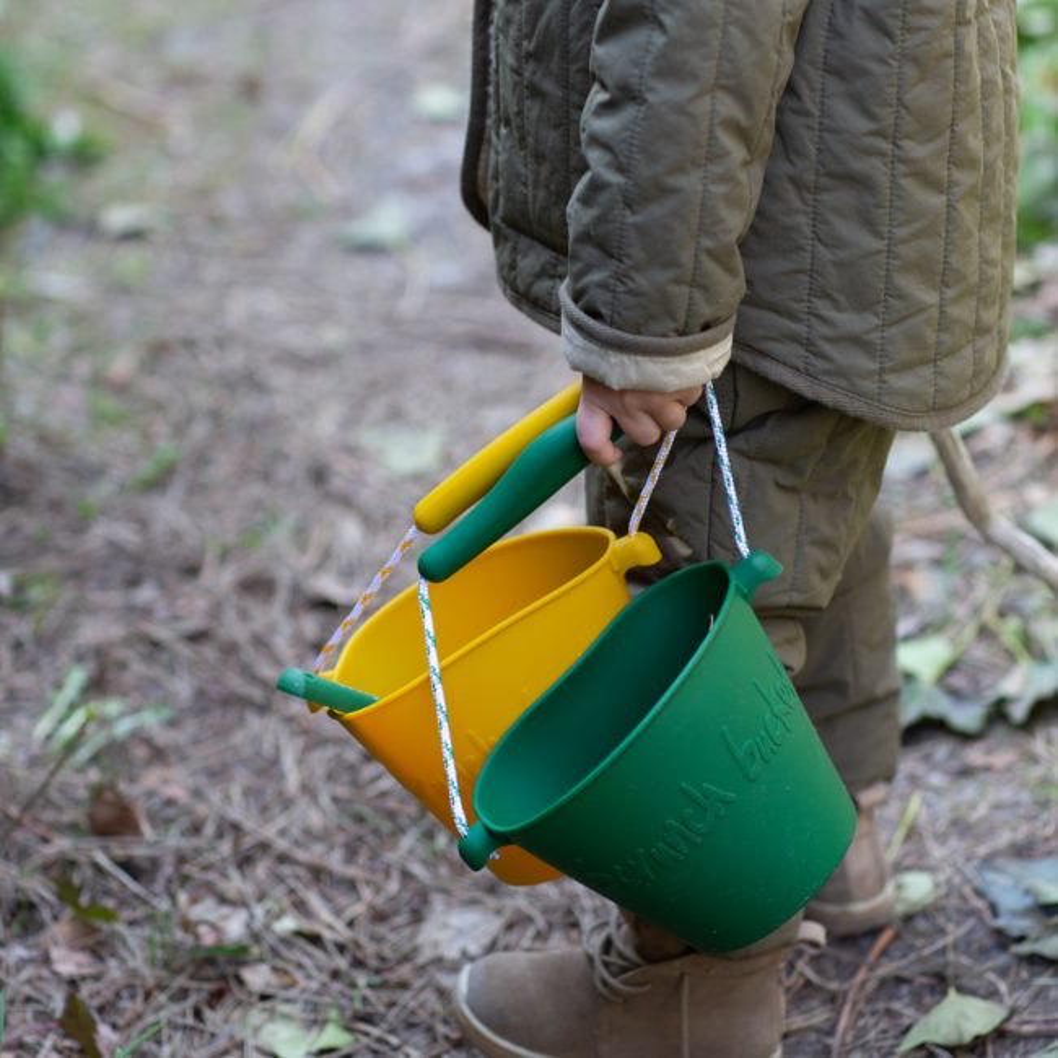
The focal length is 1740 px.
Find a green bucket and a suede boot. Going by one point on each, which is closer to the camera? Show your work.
Green bucket: pixel (674, 767), depth ≈ 79.9 cm
Suede boot: pixel (858, 878), depth ≈ 112.4 cm
Comparison: 79.9 < 112.4
Closer: green bucket
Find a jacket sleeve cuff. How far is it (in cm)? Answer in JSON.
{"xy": [642, 352], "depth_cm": 81.8}
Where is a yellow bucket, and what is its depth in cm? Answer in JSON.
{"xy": [484, 658], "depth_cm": 86.7}
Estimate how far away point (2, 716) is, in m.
1.32
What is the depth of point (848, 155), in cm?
83.6
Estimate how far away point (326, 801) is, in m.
1.26
